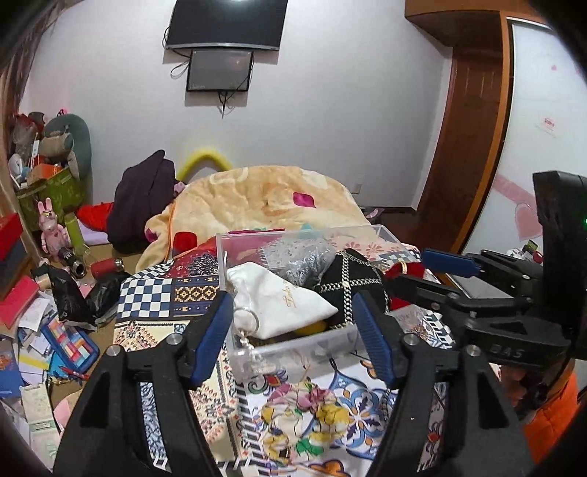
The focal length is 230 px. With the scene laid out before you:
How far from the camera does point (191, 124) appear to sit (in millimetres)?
1245

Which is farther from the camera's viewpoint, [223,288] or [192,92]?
[192,92]

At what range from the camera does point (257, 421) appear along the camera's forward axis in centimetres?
16.1

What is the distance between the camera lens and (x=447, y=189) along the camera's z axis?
181.8 centimetres

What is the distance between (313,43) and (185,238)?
153.5cm

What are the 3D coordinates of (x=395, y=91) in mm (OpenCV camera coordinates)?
(875, -1259, 1513)

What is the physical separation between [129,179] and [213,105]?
2.689 ft

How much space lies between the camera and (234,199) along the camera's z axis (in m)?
0.765

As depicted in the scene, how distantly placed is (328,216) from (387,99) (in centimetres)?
150.7

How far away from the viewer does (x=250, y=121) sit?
1368 millimetres

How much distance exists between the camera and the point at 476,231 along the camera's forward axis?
3.599ft

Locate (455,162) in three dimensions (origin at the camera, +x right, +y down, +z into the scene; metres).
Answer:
(1.545, -0.713, 1.664)

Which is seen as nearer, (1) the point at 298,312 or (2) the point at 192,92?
(1) the point at 298,312

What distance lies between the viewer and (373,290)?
0.775ft

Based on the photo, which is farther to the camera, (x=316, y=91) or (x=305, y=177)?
(x=316, y=91)

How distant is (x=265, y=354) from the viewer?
163 millimetres

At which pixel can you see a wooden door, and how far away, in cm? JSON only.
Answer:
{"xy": [469, 147], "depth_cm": 147.3}

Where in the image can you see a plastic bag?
(304, 259)

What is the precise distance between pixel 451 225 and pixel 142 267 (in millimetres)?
2298

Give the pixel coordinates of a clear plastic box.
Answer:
(293, 347)

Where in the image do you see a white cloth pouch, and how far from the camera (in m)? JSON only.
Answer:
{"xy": [282, 303], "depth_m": 0.227}
